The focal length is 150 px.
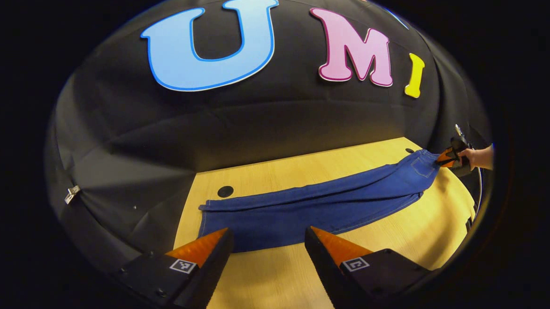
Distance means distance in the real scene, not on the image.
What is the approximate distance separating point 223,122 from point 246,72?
160 millimetres

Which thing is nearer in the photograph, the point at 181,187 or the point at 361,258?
the point at 361,258

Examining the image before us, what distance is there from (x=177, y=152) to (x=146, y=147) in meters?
0.12

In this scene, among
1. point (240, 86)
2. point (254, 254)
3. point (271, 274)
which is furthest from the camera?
point (240, 86)

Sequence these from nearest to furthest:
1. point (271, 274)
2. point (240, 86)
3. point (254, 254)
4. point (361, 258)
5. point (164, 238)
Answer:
point (361, 258) < point (271, 274) < point (254, 254) < point (240, 86) < point (164, 238)

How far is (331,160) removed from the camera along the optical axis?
543 millimetres

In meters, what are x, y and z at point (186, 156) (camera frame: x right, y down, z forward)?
(-0.286, 0.003, 0.431)

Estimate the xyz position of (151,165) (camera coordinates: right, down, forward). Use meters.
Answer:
(-0.420, 0.036, 0.391)

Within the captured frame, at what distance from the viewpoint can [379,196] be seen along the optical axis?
1.132 feet

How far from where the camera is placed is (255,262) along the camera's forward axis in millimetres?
230

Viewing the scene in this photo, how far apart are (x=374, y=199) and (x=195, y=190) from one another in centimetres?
57.1

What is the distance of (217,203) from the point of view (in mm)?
397

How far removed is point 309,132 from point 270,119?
0.15 meters

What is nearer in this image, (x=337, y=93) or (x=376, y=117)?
(x=337, y=93)

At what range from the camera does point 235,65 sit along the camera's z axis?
10.76 inches

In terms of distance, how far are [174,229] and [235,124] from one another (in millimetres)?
508

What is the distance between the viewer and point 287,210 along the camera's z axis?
0.36 metres

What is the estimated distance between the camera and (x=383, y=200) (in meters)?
0.33

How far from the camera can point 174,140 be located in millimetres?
373

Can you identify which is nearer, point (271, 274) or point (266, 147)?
point (271, 274)

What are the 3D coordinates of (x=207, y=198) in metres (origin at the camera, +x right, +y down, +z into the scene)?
(-0.211, 0.155, 0.425)

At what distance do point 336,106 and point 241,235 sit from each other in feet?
1.58

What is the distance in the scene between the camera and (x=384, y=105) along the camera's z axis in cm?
45.0
